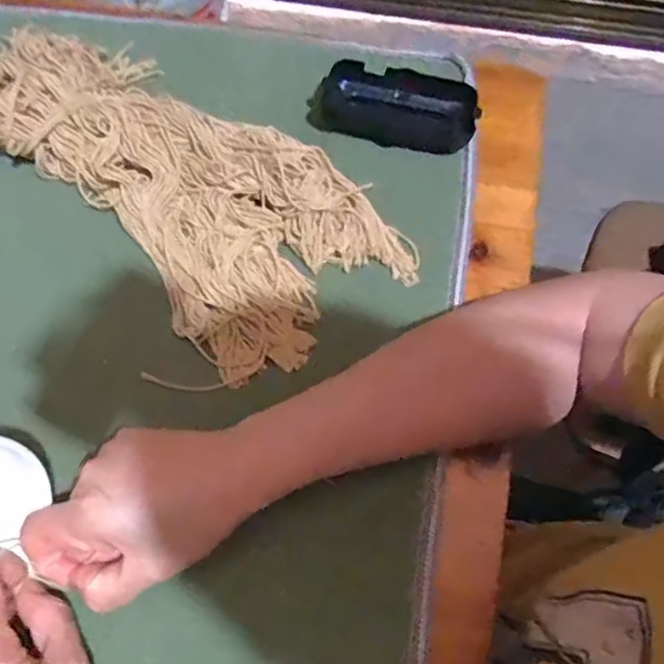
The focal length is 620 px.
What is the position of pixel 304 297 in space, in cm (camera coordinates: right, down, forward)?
(-1.9, -2.2, 40.7)

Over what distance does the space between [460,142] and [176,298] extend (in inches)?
9.04

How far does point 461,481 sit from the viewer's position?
363mm

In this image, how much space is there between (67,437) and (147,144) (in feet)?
0.684

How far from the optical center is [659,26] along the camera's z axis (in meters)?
1.528

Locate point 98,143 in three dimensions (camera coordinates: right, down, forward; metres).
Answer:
(-0.165, -0.133, 0.433)

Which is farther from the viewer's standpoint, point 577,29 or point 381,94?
point 577,29

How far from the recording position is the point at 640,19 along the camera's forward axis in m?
1.512

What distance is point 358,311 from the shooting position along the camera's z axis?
40.7 cm

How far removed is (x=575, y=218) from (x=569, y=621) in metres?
1.210

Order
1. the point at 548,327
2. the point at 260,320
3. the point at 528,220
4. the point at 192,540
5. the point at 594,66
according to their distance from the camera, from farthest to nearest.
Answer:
1. the point at 594,66
2. the point at 528,220
3. the point at 260,320
4. the point at 548,327
5. the point at 192,540

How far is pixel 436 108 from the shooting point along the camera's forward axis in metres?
0.477

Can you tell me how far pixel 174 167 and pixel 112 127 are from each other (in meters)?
0.052

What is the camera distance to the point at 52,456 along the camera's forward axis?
36.0cm

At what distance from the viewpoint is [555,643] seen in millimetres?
276

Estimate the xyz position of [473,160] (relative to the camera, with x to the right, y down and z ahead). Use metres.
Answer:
(0.102, -0.124, 0.464)

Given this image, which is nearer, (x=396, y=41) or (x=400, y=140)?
(x=400, y=140)

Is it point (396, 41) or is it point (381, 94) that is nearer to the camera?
point (381, 94)

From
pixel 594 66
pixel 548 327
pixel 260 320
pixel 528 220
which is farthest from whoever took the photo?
pixel 594 66

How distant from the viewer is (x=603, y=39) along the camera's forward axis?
1.565 m

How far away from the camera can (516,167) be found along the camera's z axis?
1.559 feet

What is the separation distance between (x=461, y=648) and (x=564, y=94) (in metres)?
1.473

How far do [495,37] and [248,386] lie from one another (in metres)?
1.474
